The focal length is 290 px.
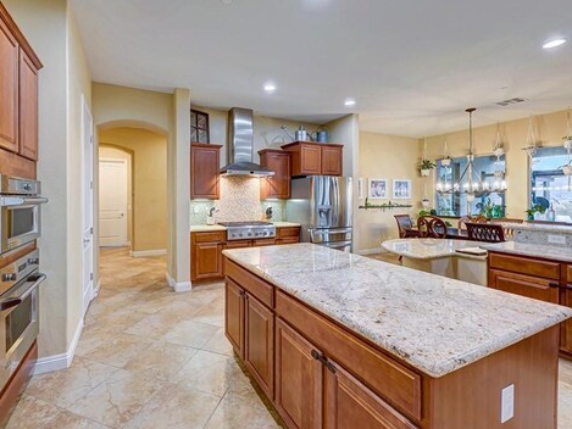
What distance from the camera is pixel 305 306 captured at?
1449mm

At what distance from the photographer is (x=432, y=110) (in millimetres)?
5538

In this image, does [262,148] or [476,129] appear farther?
[476,129]

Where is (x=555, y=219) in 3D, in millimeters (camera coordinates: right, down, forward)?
(4779, 66, 5977)

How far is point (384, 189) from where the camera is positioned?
24.7 feet

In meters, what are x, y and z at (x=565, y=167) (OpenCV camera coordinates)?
(4.69, -0.83, 5.63)

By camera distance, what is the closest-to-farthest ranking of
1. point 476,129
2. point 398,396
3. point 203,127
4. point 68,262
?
point 398,396 < point 68,262 < point 203,127 < point 476,129

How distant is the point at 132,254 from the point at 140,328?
378 cm

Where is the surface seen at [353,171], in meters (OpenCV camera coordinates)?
(1.18, -0.82, 5.57)

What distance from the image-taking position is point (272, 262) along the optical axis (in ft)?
6.59

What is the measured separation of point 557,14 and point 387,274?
2787 millimetres

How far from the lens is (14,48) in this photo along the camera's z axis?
1.51m

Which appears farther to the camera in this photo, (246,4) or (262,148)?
(262,148)

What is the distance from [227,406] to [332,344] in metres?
1.15

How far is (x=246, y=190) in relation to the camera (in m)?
5.27

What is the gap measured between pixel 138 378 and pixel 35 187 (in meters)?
1.57

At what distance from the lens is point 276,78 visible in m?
3.77

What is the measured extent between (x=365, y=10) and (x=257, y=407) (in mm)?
3097

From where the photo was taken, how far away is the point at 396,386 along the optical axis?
99 centimetres

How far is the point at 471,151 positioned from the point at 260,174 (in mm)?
4355

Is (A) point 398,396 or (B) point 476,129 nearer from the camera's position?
(A) point 398,396

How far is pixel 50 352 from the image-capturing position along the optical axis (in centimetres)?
212

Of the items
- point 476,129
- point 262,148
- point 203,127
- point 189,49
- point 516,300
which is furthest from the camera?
point 476,129
